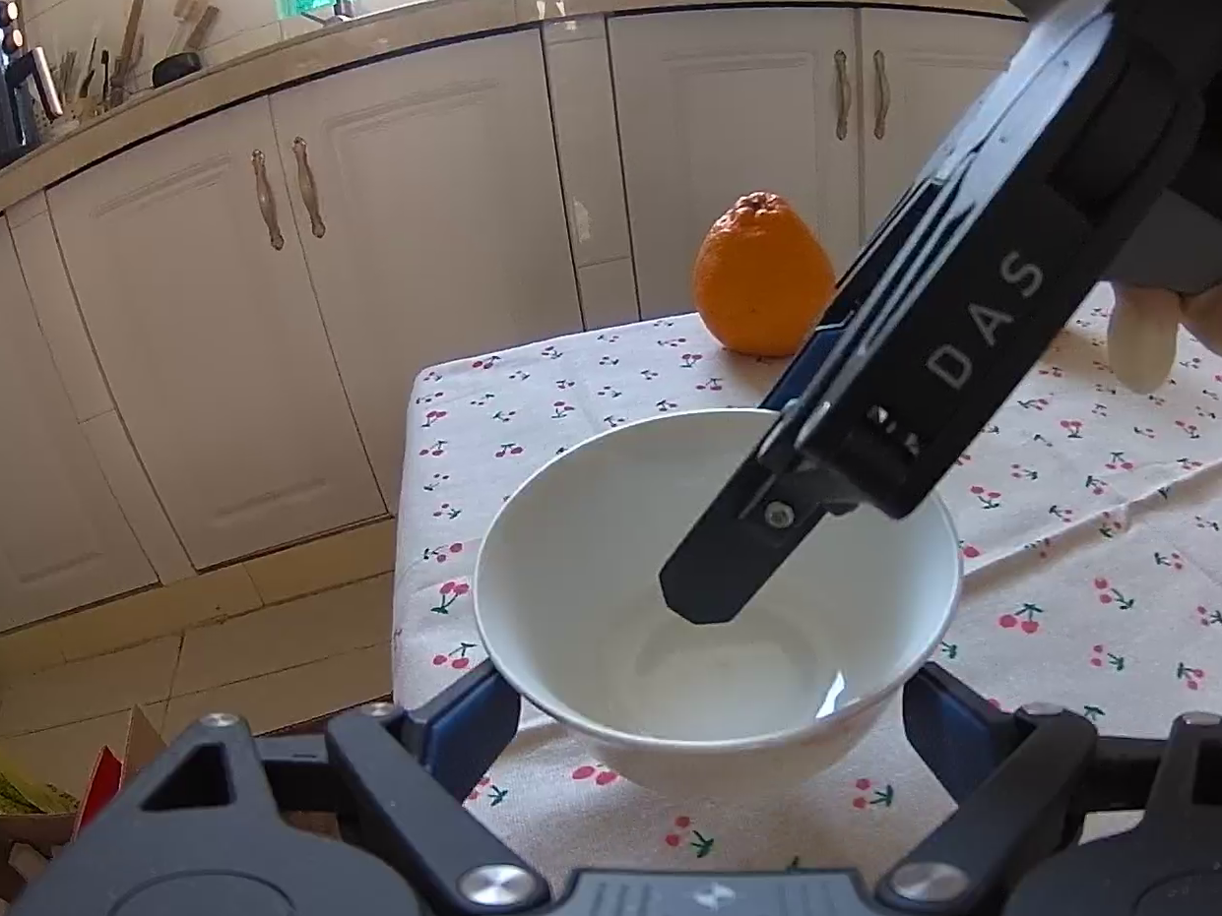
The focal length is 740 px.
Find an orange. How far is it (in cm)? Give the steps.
Location: (762, 274)
Edges: (708, 330), (813, 232)
Size in the image = √((813 - 708)² + (330 - 232)²) = 144 px
Real size ≈ 8.1 cm
Depth = focal length · real size / size in the image = 740 · 8.1 / 144 = 41.6 cm
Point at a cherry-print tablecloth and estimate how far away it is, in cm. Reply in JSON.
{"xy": [1097, 513], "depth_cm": 28.5}
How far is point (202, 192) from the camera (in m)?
0.737
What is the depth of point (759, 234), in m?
0.376
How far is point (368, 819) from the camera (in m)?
0.076
